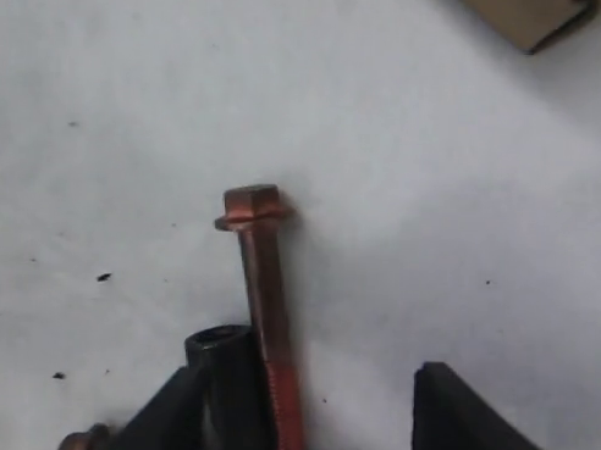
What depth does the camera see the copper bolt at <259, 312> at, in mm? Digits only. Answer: 159
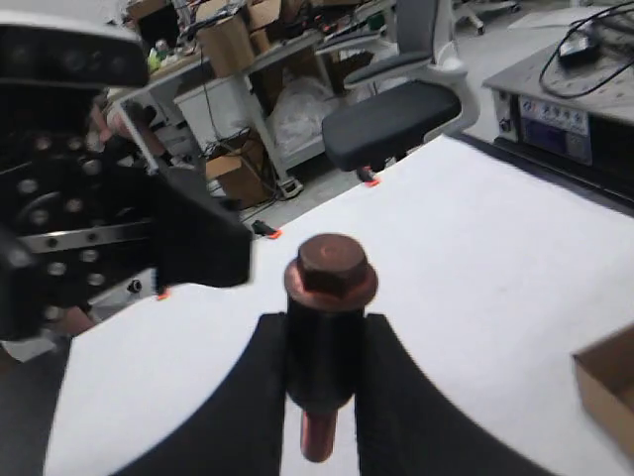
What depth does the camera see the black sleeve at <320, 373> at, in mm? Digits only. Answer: 105
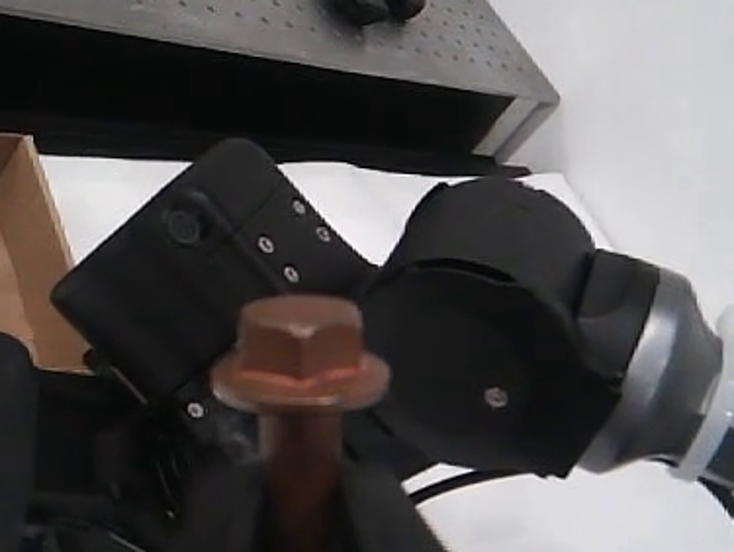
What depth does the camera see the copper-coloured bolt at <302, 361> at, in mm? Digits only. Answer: 102
